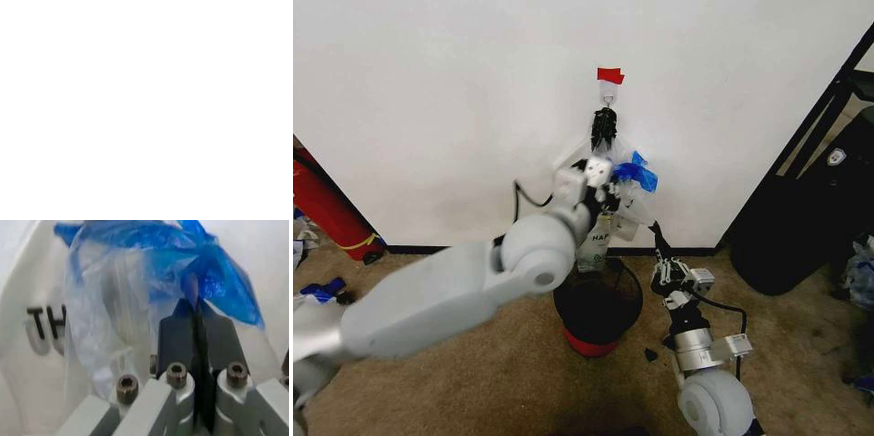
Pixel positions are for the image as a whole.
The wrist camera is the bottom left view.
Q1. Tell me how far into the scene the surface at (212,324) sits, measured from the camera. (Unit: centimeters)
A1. 11.3 centimeters

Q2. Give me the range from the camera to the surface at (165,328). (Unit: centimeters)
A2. 11.5 centimeters

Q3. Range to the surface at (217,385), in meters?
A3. 0.087 meters

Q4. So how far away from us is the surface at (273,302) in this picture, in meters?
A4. 0.511 meters

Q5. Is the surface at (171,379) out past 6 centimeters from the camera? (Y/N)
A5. Y

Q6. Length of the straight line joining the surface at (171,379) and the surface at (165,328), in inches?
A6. 1.2 inches

